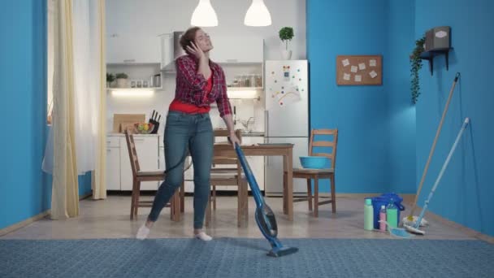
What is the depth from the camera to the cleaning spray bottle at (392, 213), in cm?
409.0
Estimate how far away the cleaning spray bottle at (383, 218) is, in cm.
410.2
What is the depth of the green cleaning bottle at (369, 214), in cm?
414.8
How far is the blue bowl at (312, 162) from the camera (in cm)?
508.2
